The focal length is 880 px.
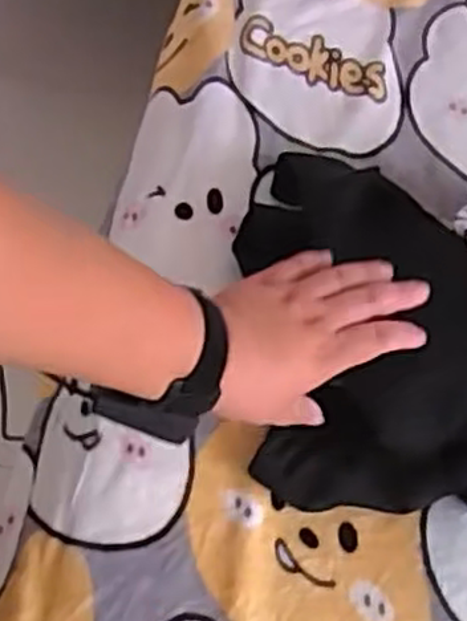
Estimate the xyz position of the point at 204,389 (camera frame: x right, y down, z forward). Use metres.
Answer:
(-0.018, 0.046, 0.515)

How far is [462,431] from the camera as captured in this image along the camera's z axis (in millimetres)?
614

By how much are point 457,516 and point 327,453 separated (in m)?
0.109

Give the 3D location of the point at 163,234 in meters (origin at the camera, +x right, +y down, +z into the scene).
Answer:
(-0.064, -0.068, 0.785)

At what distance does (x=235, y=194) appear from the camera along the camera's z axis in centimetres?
79.5

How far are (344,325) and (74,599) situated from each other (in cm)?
27.8

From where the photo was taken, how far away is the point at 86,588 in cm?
63.1

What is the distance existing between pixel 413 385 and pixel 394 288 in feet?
0.224

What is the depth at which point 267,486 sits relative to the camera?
0.676 m

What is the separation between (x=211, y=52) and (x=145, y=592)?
51.5 cm

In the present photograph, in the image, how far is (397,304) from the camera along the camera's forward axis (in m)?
0.592

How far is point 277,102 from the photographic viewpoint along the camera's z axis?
2.767 ft

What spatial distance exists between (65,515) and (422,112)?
50.3 cm

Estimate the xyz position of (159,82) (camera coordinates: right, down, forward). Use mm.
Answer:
(-77, -234, 898)

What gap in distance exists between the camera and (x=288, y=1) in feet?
2.952

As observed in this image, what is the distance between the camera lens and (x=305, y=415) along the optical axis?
59.5 cm

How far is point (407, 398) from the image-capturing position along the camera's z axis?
0.613m

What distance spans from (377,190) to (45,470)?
0.353 metres
